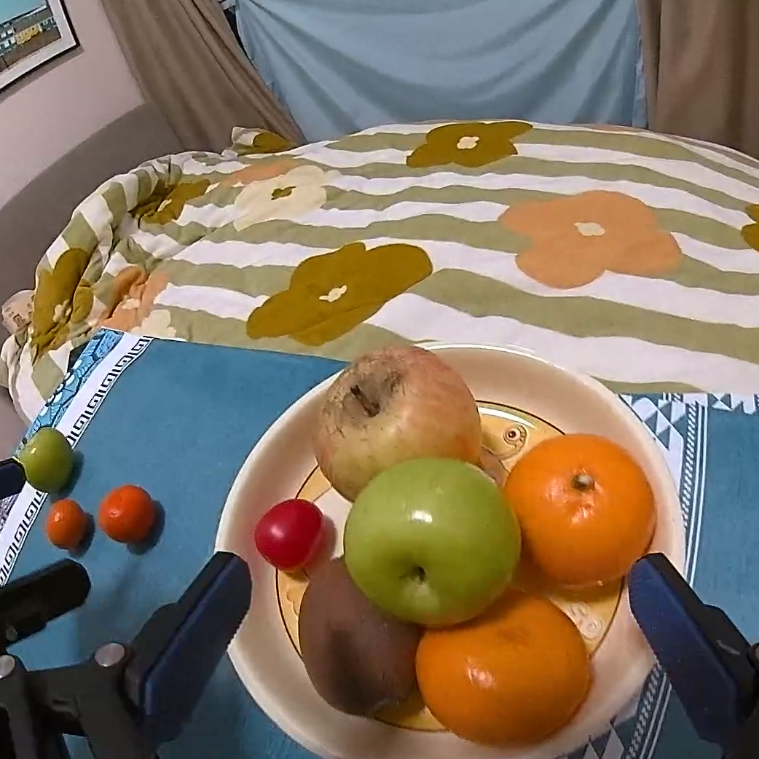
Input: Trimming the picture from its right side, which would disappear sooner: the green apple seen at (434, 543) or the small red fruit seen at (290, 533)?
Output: the green apple
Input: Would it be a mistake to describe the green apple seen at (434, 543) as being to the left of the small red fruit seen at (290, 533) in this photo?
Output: yes
